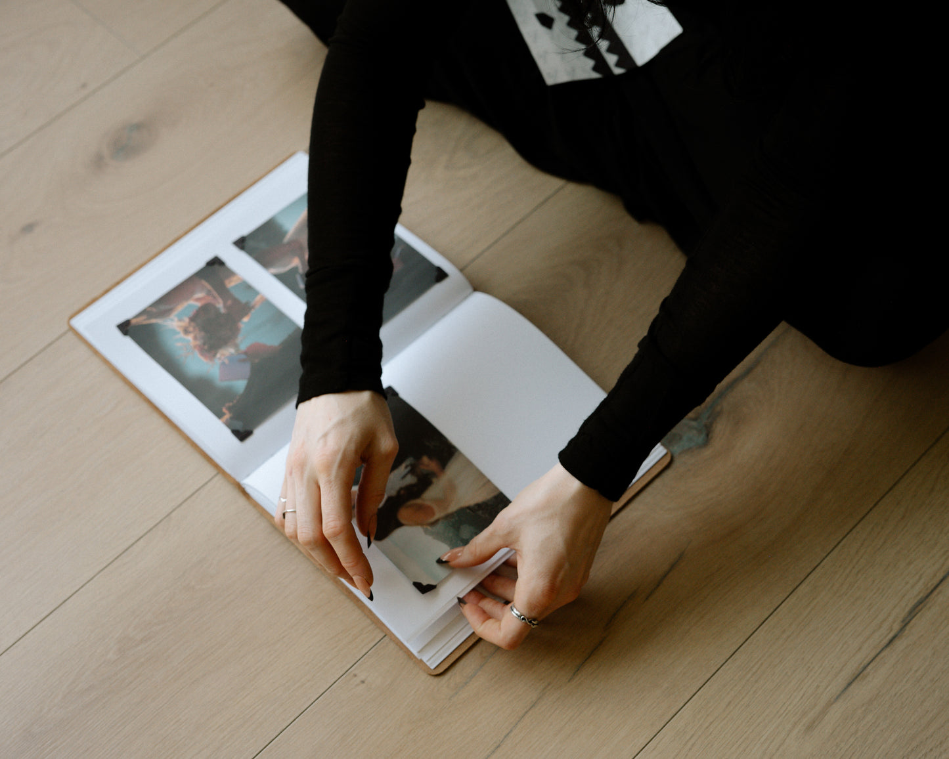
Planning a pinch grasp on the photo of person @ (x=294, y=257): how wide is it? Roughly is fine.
3 inches
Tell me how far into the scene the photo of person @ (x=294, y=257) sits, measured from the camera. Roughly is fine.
37 inches
